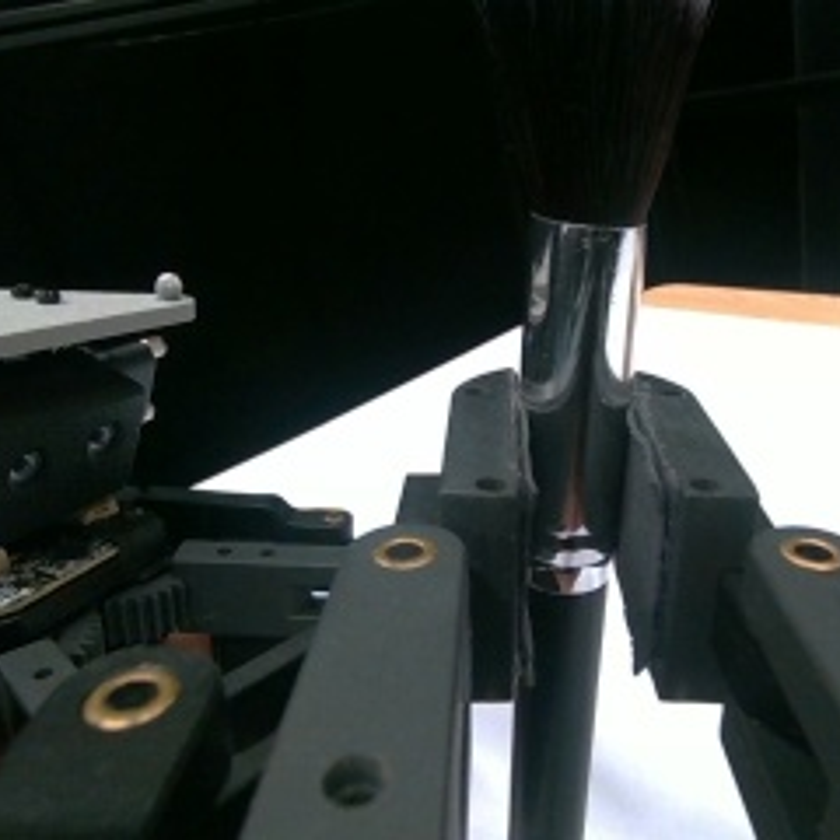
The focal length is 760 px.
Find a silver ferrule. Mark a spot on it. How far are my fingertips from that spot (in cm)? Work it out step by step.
Where the fingertips would meet: at (565, 464), depth: about 11.2 cm
Silver ferrule: at (586, 257), depth: about 8.1 cm
Ahead = object depth - fingertip depth = 8.1 - 11.2 = -3.1 cm
Right of the fingertips: about 0.0 cm
Down from the fingertips: about -2.4 cm
Distance = sqrt(ahead^2 + right^2 + down^2) = sqrt((-3.1)^2 + 0.0^2 + (-2.4)^2) = 3.9 cm
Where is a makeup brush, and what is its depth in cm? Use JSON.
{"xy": [593, 54], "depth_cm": 7.2}
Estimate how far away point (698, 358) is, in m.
0.472
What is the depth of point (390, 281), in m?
1.278
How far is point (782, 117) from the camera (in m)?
1.293
